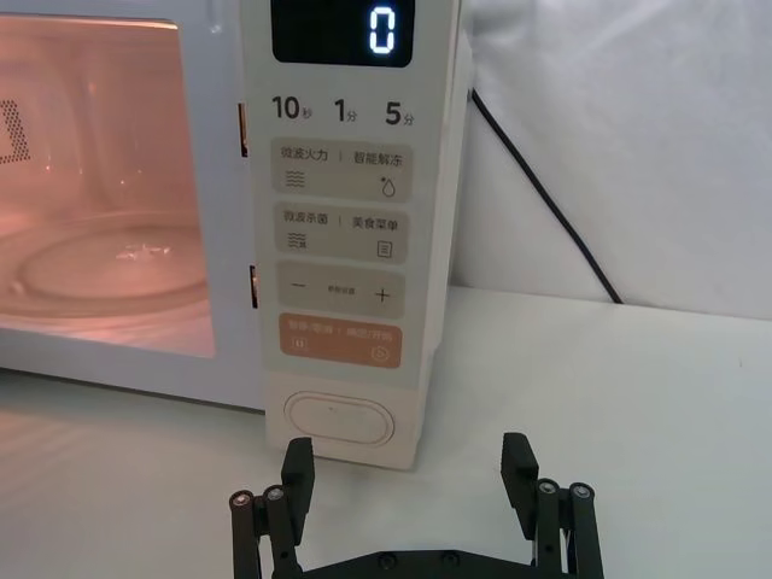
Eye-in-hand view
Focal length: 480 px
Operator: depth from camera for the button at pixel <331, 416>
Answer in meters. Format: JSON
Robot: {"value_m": 0.240}
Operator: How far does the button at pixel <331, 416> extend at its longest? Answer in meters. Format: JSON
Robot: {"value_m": 0.056}
